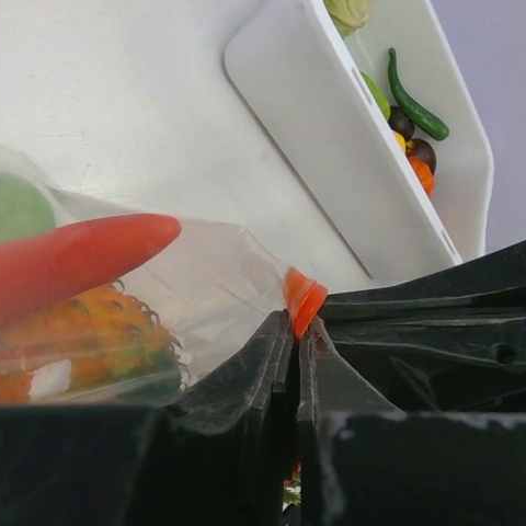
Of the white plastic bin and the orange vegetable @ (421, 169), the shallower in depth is the white plastic bin.
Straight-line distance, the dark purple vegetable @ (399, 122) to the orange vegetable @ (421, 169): 81 millimeters.
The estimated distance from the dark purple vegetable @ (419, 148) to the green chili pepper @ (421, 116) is 48 millimeters.
